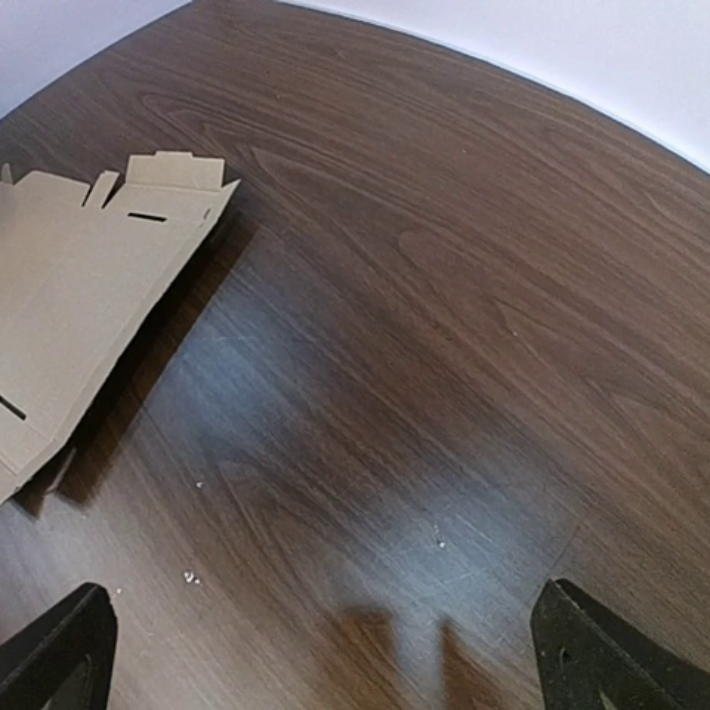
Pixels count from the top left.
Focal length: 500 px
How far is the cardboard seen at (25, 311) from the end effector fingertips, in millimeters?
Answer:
389
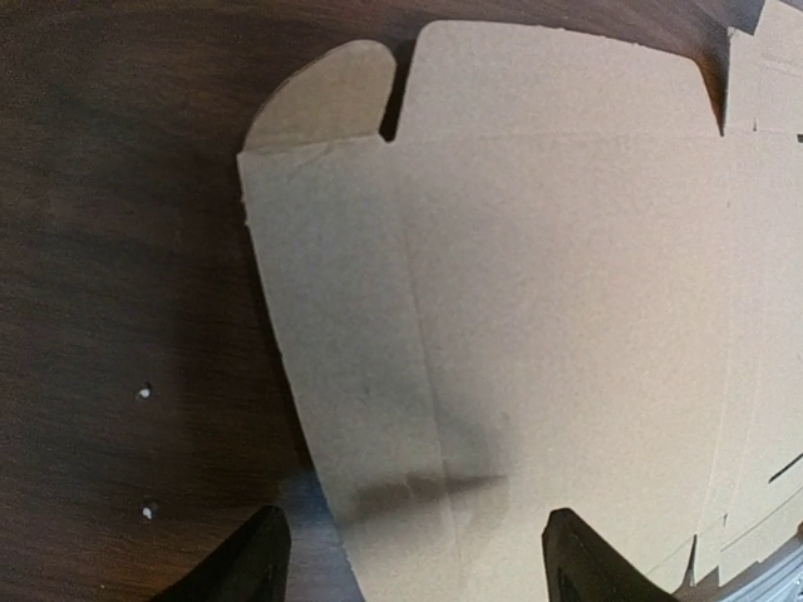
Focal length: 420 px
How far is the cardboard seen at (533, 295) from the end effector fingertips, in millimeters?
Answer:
68
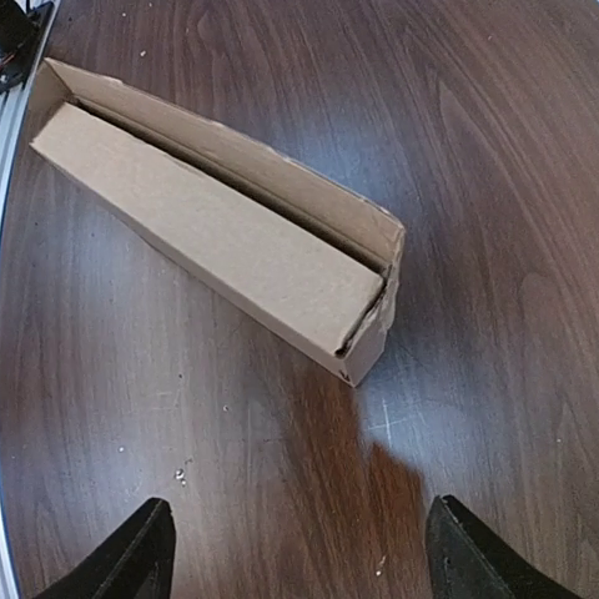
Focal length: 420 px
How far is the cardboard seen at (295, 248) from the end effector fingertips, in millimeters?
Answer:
90
